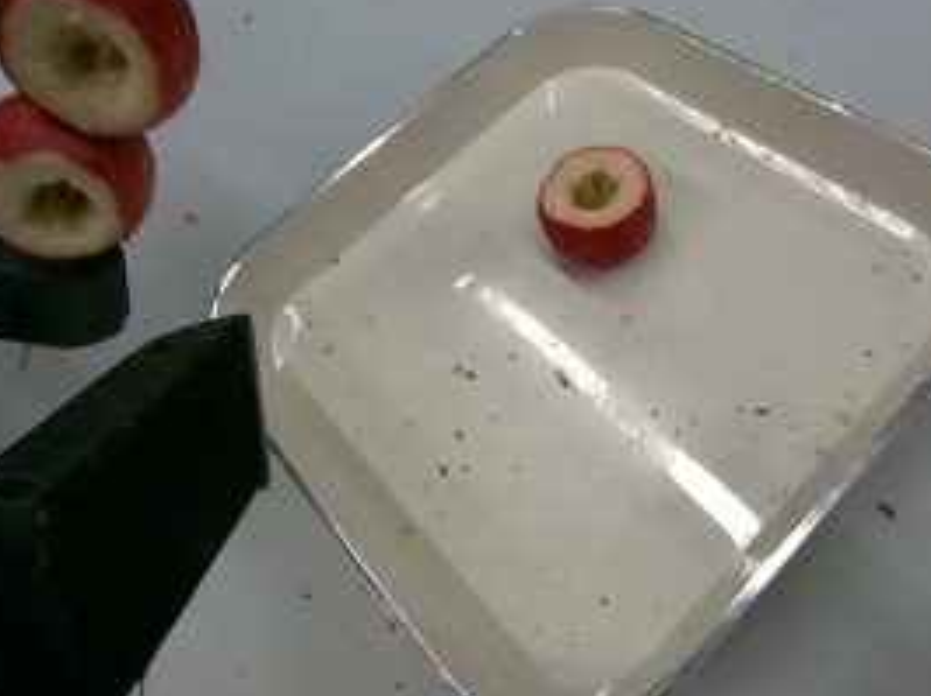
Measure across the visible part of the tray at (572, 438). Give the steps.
Real size: about 14.9 cm
Opposite edges: (362, 565), (825, 103)
Size in the image = sqrt((825 - 362)^2 + (565 - 103)^2) = 654 px
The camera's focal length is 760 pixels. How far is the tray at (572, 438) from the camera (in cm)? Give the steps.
Distance from the camera = focal length * real size / size in the image = 760 * 14.9 / 654 = 17.3 cm
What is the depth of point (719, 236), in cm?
19.0
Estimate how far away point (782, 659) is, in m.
0.141
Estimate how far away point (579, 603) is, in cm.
15.2
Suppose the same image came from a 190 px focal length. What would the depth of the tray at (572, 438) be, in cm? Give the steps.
Distance from the camera = focal length * real size / size in the image = 190 * 14.9 / 654 = 4.3 cm
